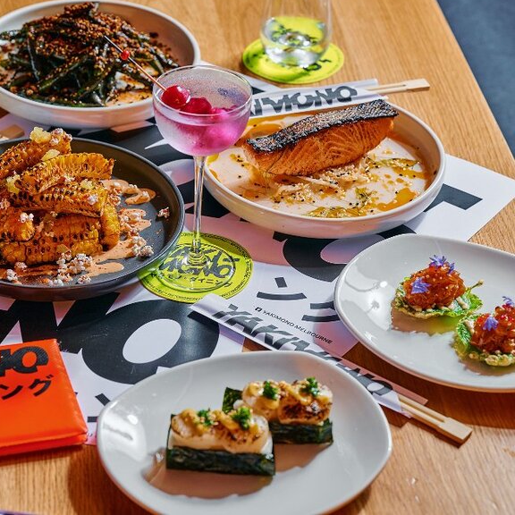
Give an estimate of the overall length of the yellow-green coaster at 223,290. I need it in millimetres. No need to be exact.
~97 millimeters
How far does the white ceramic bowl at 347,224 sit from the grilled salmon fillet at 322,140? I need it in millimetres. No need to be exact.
~109 millimeters
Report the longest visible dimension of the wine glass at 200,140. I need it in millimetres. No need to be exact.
~194 millimeters
